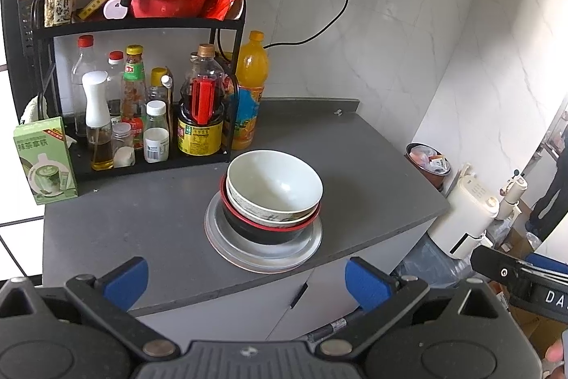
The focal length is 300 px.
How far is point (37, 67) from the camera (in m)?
0.413
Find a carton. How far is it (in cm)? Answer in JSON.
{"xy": [40, 143], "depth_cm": 42.8}
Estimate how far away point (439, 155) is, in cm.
117.2
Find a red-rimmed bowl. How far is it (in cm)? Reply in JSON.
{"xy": [256, 232], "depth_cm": 45.8}
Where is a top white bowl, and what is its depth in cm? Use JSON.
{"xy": [272, 185], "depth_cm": 54.5}
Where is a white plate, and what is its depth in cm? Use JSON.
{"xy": [251, 256], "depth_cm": 46.7}
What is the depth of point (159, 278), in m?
0.456
